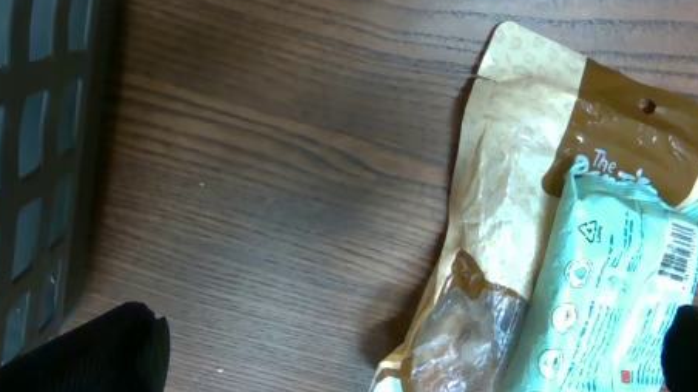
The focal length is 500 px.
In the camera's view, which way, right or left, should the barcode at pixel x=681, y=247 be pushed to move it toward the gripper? Left.
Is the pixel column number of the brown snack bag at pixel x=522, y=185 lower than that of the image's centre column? No.
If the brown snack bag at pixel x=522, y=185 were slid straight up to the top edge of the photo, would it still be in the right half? Yes.
